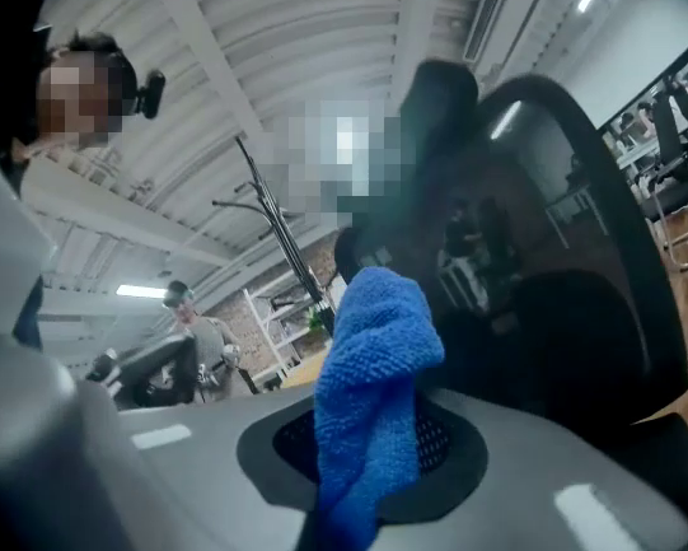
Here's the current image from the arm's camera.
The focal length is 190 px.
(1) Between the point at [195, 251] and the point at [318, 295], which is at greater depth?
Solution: point at [195, 251]
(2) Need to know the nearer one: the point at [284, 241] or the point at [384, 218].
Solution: point at [384, 218]
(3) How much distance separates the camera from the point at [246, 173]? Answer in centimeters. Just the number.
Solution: 199.8
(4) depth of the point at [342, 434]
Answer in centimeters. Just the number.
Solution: 6.3
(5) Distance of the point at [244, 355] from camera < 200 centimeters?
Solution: no
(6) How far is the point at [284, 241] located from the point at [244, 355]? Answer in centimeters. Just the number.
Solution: 346.9
